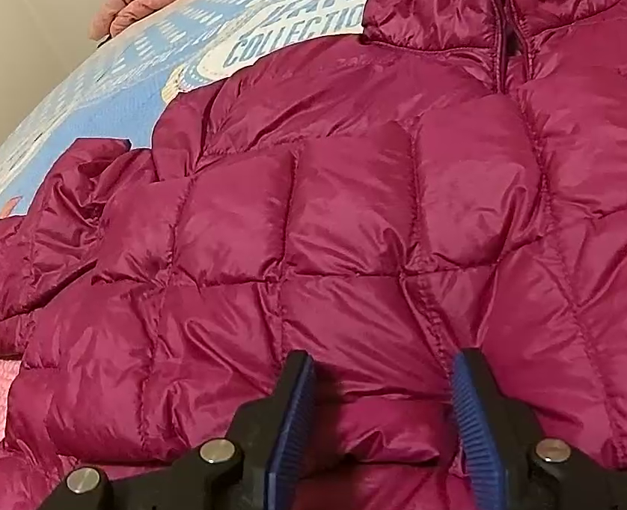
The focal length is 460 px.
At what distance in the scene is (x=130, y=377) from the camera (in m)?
0.149

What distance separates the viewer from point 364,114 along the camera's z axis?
0.679 feet

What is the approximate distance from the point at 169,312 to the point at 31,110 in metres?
2.243

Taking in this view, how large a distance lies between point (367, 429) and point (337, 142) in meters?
0.127

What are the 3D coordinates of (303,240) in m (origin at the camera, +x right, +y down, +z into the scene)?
(-0.004, -0.005, 0.160)

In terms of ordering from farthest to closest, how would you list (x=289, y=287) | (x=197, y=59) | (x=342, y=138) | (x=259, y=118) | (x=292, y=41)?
(x=197, y=59)
(x=292, y=41)
(x=259, y=118)
(x=342, y=138)
(x=289, y=287)

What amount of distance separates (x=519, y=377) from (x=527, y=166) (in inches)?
3.07

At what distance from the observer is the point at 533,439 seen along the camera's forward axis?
0.075 metres

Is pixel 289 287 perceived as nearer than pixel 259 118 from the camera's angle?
Yes

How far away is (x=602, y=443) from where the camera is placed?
0.255 feet

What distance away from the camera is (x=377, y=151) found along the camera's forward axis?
18.1 centimetres

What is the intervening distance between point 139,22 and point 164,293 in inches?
50.39

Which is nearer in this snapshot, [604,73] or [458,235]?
[458,235]

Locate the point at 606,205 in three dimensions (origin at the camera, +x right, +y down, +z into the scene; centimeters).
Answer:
(8.7, -1.5, 11.7)

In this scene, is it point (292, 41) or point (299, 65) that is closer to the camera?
point (299, 65)

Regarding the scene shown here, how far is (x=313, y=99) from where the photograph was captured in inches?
9.13

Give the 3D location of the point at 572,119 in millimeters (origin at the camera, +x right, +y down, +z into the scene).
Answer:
(97, -52, 150)

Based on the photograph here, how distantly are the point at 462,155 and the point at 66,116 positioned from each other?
2.244 ft

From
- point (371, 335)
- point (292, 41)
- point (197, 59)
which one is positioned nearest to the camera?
point (371, 335)

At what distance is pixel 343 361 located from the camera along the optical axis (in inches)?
4.88

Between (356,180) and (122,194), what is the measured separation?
144 mm

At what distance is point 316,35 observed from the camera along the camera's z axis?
1.223 ft

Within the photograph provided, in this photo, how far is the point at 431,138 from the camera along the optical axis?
0.173 m
